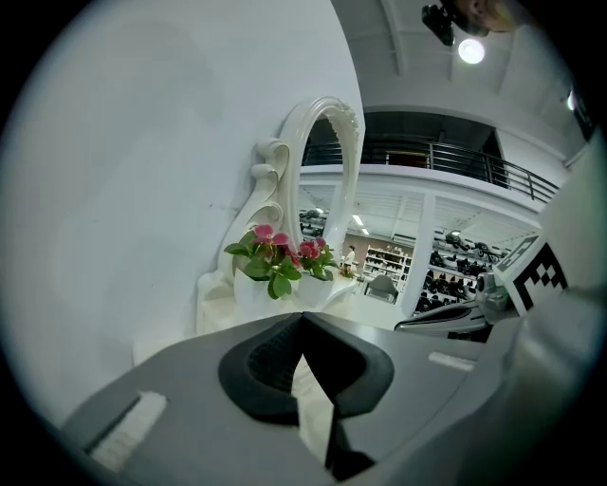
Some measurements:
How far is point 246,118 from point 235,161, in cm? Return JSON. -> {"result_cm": 9.2}
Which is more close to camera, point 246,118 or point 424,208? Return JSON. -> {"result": "point 246,118"}
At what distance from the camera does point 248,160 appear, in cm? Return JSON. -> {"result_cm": 24.7}
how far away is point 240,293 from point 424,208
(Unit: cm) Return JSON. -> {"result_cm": 323.4}
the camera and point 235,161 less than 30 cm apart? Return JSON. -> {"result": true}
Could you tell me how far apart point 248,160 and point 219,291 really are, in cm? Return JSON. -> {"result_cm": 25.0}
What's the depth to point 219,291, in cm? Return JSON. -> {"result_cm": 22.0}
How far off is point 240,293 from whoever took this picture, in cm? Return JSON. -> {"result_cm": 20.7}
